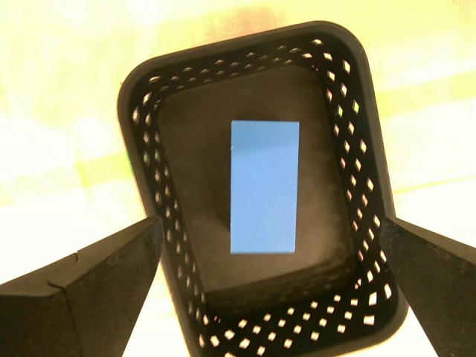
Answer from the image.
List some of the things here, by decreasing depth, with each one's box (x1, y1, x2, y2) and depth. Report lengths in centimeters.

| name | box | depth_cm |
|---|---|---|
| black plastic basket | [118, 22, 407, 357] | 20.1 |
| blue rectangular block | [231, 120, 299, 254] | 17.2 |

